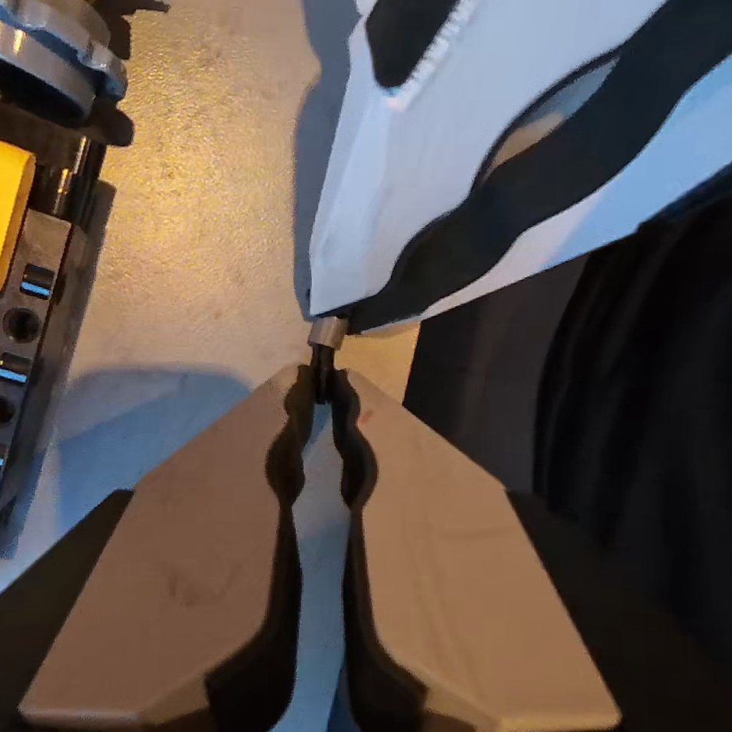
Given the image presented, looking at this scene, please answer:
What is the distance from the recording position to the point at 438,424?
0.901ft

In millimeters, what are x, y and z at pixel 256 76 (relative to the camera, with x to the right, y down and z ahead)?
(-26, -64, 147)

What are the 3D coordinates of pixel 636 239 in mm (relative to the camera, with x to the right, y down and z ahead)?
(105, -47, 258)

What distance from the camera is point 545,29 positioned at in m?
0.087

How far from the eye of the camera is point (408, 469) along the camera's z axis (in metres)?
0.099

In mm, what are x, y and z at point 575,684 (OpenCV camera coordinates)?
(23, 35, 66)

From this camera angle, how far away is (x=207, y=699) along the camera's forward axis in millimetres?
62

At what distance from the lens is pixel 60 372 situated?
137 millimetres

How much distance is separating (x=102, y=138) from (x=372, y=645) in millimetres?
122

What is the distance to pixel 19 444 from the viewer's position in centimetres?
11.3

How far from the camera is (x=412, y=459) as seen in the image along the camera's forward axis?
0.332ft

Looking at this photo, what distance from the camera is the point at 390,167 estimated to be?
10.1cm

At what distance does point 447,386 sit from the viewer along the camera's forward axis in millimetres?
274
